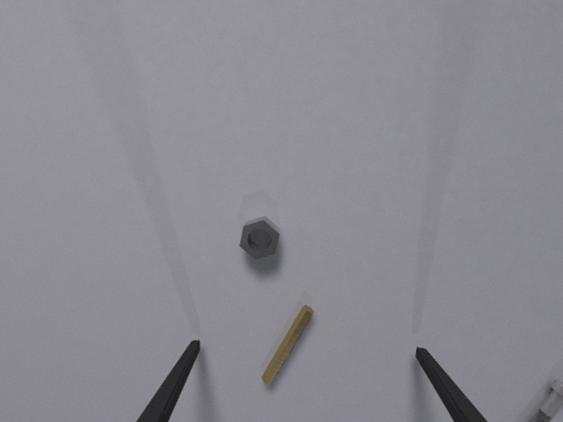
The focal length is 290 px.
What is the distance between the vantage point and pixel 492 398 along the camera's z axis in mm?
149

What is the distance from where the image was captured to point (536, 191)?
127 mm

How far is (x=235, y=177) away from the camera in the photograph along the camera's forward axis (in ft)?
0.418

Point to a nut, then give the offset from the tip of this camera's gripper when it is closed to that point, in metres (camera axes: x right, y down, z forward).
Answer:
[257, 248], offset (-0.023, -0.049, -0.010)

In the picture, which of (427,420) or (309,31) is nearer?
(309,31)

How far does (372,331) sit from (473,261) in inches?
2.28

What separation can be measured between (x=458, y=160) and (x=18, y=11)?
192 mm

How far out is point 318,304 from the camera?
14.0 cm

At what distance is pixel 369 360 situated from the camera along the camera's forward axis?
5.73 inches

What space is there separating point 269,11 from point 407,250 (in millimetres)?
118

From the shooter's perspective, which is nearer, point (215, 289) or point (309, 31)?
point (309, 31)

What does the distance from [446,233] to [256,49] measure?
0.116 m

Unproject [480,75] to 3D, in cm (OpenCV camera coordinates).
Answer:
(8.2, -5.6, 11.8)

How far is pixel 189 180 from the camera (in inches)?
5.04

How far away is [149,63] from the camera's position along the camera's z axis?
0.118 m

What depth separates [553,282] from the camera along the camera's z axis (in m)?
0.136

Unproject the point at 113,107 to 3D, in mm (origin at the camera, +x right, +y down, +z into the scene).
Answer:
(-71, -44, 122)

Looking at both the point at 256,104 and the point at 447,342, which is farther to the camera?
the point at 447,342

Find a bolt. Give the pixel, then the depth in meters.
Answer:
(551, 403), 0.143 meters
